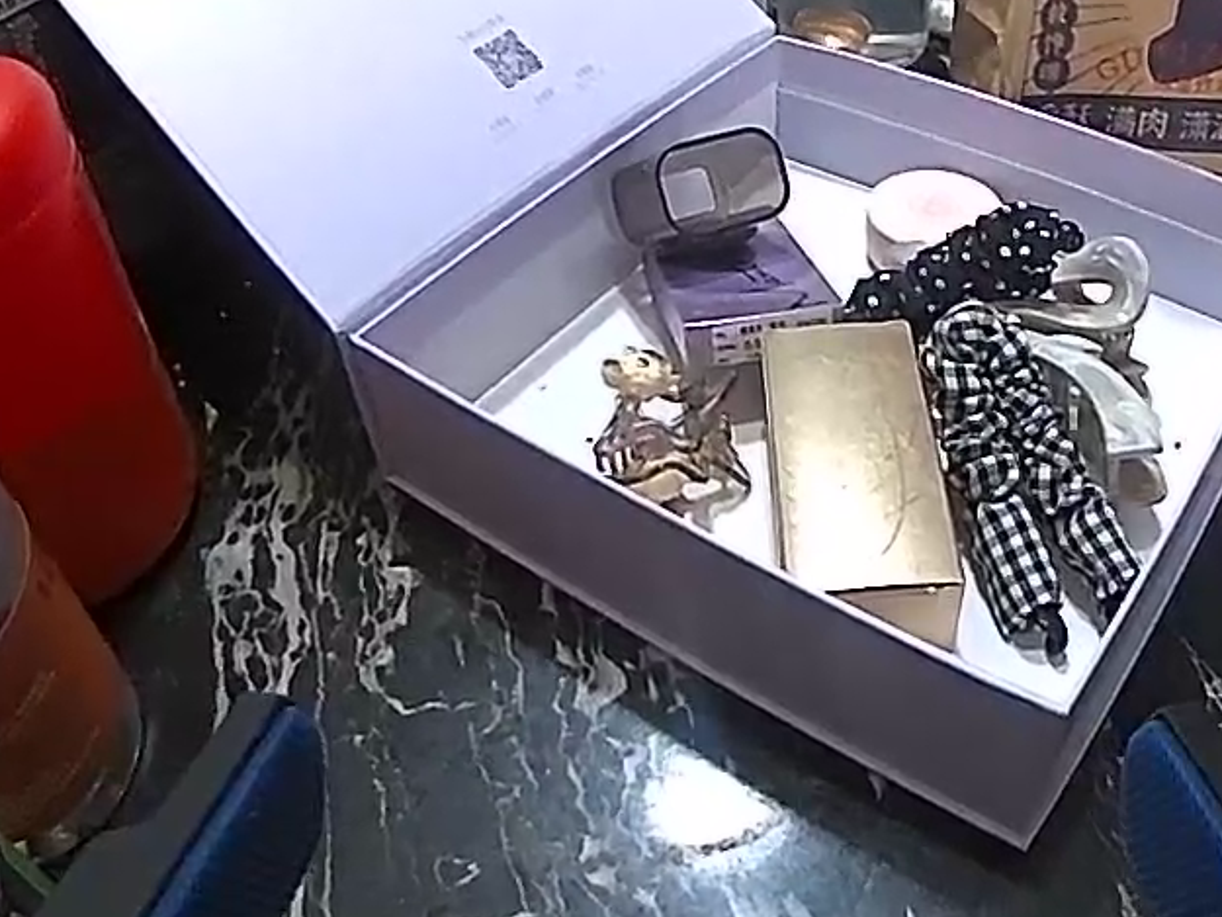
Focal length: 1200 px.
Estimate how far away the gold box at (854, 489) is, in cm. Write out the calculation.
Physical size ≈ 4.5 cm
Edge pixels: (775, 505), (942, 472)
Apparent size = √((942 - 775)² + (505 - 472)²) = 170 px
Depth = focal length · physical size / apparent size = 1200 · 4.5 / 170 = 31.8 cm
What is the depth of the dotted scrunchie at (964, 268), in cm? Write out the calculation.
Physical size ≈ 6.7 cm
Edge pixels: (880, 320), (1074, 223)
Apparent size = √((1074 - 880)² + (320 - 223)²) = 217 px
Depth = focal length · physical size / apparent size = 1200 · 6.7 / 217 = 37.1 cm
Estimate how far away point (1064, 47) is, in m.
0.42
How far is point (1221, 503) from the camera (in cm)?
35.0
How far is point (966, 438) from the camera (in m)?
0.32
